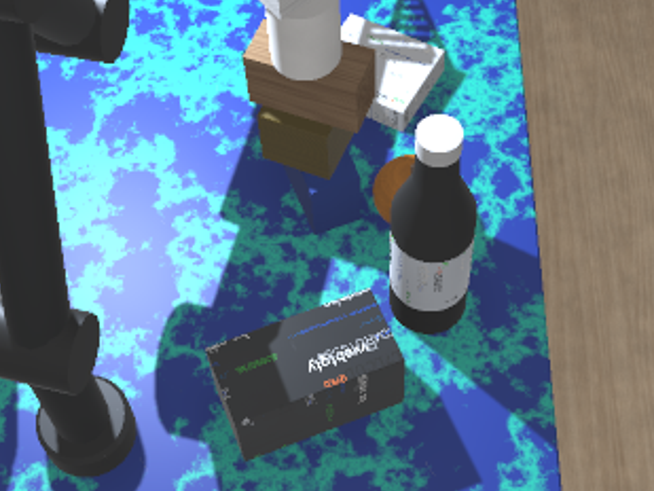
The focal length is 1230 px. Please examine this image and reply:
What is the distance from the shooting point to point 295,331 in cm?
89.8

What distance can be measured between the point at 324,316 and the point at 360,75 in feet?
0.581

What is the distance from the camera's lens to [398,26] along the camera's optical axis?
1136 mm

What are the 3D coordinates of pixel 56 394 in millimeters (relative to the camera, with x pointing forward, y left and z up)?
(824, 184, -102)

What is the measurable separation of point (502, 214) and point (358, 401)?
219 millimetres

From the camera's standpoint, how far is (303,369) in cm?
88.3

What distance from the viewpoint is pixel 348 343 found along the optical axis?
0.892 meters

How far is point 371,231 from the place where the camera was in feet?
3.371

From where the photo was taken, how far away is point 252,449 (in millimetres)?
915

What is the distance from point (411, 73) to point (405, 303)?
23.0 cm

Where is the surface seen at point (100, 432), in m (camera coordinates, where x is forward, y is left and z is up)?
(0.905, 0.169, -0.140)

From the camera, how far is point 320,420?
91.7 centimetres

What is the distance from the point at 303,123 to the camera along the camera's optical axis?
0.934 metres

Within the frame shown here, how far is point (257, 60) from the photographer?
898 mm

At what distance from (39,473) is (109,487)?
0.057m

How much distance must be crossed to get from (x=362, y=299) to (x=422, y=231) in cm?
8.4

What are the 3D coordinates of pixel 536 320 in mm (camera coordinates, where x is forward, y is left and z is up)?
(982, -163, -59)
